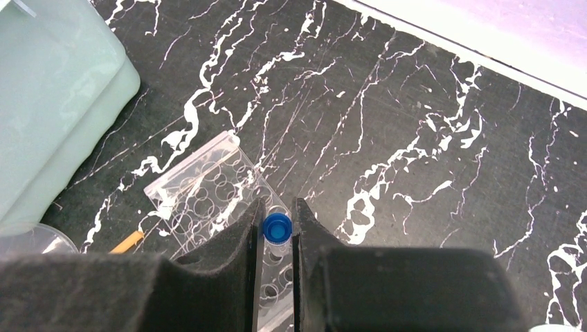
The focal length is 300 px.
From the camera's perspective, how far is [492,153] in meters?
0.25

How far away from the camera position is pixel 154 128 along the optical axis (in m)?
0.27

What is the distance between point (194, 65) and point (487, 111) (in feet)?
0.89

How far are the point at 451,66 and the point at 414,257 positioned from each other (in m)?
0.29

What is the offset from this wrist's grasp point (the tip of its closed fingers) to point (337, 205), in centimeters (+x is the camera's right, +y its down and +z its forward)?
(4.3, 1.2, 9.6)

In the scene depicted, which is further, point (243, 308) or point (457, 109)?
point (457, 109)

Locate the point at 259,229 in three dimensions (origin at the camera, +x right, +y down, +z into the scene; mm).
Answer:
(-12, 22, 108)

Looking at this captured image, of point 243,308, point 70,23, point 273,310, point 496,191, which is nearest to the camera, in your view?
point 243,308

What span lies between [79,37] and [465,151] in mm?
299

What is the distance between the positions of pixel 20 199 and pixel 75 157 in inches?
1.85

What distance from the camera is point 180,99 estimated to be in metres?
0.28

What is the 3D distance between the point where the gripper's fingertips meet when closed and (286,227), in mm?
27

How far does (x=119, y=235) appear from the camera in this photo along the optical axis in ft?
0.80

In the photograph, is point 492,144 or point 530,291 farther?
point 492,144

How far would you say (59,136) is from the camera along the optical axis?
216 mm

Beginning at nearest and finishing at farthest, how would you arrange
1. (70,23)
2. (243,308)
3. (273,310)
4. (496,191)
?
(243,308), (70,23), (273,310), (496,191)

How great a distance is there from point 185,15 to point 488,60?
29.5cm

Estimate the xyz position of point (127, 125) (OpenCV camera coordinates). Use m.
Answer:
(-0.151, -0.040, 0.270)

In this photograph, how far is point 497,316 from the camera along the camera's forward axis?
1.16 inches

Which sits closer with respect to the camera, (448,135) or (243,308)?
(243,308)

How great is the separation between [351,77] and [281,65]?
0.07 meters

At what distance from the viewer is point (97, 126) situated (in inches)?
9.76

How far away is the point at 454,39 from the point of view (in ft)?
0.92

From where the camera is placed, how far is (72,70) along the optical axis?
0.20 meters

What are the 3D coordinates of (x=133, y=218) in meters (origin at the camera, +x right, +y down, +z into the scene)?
(-0.133, 0.041, 0.248)

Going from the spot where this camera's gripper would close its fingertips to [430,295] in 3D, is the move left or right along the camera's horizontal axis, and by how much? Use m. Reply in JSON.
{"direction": "right", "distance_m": 0.022}

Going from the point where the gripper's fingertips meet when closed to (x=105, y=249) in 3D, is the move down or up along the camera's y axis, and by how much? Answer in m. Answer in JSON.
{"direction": "down", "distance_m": 0.048}
